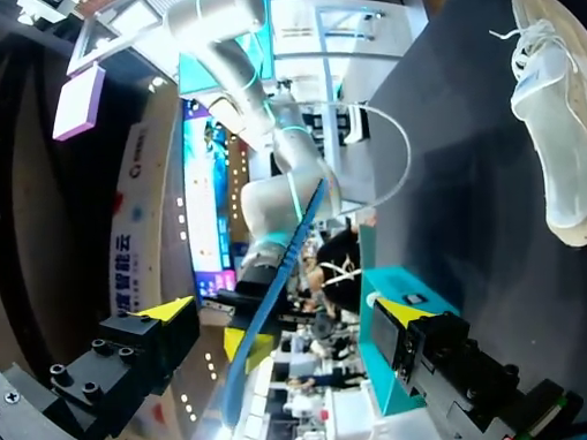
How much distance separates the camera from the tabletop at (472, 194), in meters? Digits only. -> 0.37
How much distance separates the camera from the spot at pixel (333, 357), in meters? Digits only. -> 4.42
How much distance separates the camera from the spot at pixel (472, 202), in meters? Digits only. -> 0.37
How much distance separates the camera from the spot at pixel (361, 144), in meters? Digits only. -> 3.44
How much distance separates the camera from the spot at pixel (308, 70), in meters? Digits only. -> 3.73
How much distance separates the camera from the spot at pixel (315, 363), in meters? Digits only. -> 5.17
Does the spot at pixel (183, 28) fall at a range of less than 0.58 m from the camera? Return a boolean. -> True
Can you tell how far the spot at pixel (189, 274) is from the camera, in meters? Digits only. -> 6.36
